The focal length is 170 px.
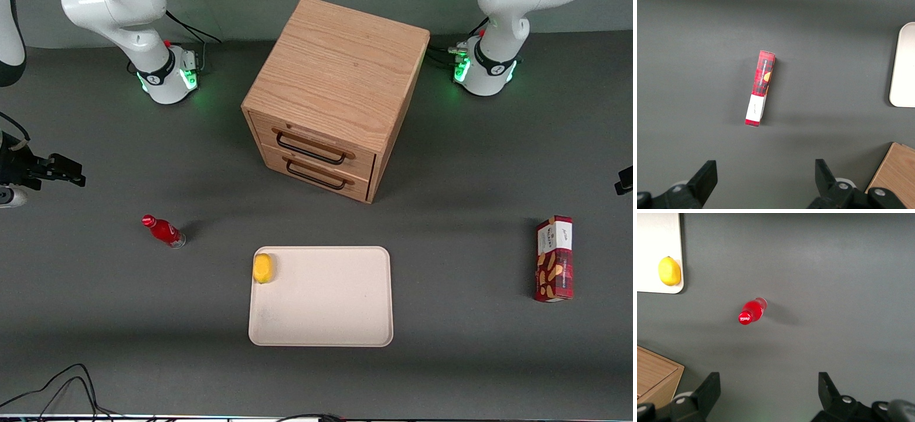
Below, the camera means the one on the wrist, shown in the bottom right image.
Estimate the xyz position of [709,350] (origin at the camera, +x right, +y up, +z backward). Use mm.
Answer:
(-238, -112, -574)

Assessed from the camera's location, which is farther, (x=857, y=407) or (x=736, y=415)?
(x=736, y=415)

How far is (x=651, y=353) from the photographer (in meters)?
0.571

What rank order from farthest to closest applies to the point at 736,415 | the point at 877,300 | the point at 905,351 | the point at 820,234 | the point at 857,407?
the point at 736,415 > the point at 905,351 > the point at 877,300 > the point at 820,234 > the point at 857,407

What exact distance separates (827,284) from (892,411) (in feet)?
1.498

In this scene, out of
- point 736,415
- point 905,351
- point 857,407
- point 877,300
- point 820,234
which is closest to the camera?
point 857,407

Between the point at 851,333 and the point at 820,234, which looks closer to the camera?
the point at 820,234

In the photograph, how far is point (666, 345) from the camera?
0.576 m

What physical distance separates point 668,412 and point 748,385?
1.789ft

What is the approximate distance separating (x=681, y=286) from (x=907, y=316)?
71.6 cm

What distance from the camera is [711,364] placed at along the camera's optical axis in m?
0.585

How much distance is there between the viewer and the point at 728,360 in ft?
1.902

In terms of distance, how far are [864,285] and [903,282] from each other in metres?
0.117

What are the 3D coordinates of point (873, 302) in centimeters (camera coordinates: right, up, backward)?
(29.7, 4.6, -51.7)

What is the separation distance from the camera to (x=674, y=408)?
0.089 metres

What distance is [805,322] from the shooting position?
0.538 meters

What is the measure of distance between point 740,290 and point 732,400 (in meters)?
0.405

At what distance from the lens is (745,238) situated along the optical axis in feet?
1.602

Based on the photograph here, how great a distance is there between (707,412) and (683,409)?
1.25 inches

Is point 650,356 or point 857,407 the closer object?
point 857,407

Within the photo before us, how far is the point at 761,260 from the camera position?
1.642ft

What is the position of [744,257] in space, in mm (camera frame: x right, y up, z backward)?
(-99, 179, -501)
